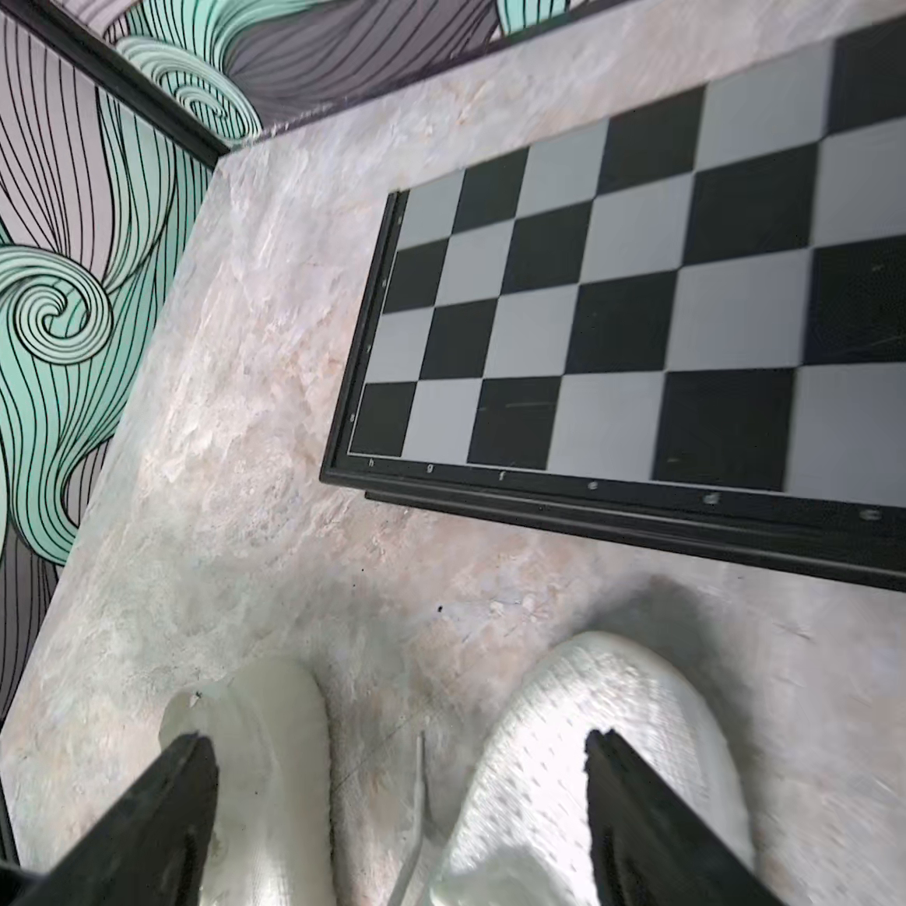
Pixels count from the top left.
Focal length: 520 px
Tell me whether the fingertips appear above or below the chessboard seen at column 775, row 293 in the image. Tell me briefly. In the image, the fingertips are below the chessboard seen at column 775, row 293.
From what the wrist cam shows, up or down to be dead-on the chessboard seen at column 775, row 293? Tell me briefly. Up, in the image.
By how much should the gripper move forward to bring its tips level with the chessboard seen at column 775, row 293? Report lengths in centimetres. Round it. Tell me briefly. 10 centimetres from the fingertips.
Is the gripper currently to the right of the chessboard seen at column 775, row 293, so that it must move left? no
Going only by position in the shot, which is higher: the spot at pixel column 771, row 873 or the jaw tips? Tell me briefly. The jaw tips are higher in the shot.
